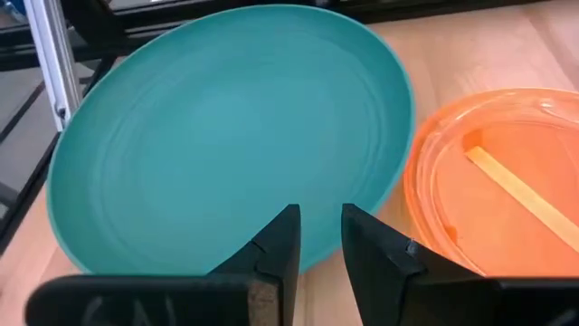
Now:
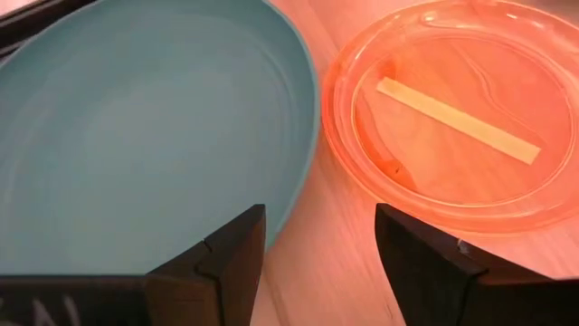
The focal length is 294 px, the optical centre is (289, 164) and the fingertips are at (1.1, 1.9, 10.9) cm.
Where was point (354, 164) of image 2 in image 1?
[422, 216]
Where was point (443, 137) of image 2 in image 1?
[519, 219]
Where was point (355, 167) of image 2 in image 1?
[421, 220]
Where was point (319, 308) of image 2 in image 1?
out of view
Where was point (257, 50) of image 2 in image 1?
[365, 85]
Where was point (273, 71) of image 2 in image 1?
[373, 108]
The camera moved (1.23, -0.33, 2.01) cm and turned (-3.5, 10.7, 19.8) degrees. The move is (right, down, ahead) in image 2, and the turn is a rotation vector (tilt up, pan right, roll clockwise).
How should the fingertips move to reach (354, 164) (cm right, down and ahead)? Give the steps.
In image 1: (422, 216)
Lens distortion: small
With the camera's turn undone = (422, 216) rotated by (3.5, -10.7, -19.8) degrees = (367, 160)
Parallax in x = 367 - 354 = 13 px
Pixels from centre = 367 - 289 = 78 px
Depth = (focal length × move right - pixels from centre × move ahead) / parallax = (294 × 1.23 - 78 × 2.01) / 13 = (361.62 - 156.78) / 13 = 204.84 / 13 = 15.8 cm
Right of the camera = (x - centre x) × depth / focal length = (354 - 289) × 15.8 / 294 = 3.5 cm
Down from the camera = (y - centre y) × depth / focal length = (164 - 164) × 15.8 / 294 = 0.0 cm
From the fingertips = (right, down, depth) - fingertips = (3.5, 0.0, 15.8) - (1.1, 1.9, 10.9) = (2.4, -1.9, 4.9) cm
Between the fingers? no
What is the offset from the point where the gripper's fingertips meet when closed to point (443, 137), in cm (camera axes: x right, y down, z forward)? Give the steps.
In image 1: (519, 219)
Lens distortion: small
With the camera's turn undone = (519, 219) rotated by (3.5, -10.7, -19.8) degrees = (443, 133)
Parallax in y = 133 - 137 = -4 px, too small to triangulate
Estimated depth ≈ 16.3 cm
Right of the camera = (x - centre x) × depth / focal length = (443 - 289) × 16.3 / 294 = 8.5 cm
Down from the camera = (y - centre y) × depth / focal length = (137 - 164) × 16.3 / 294 = -1.5 cm
From the fingertips = (right, down, depth) - fingertips = (8.5, -1.5, 16.3) - (1.1, 1.9, 10.9) = (7.4, -3.4, 5.4) cm
Between the fingers? no
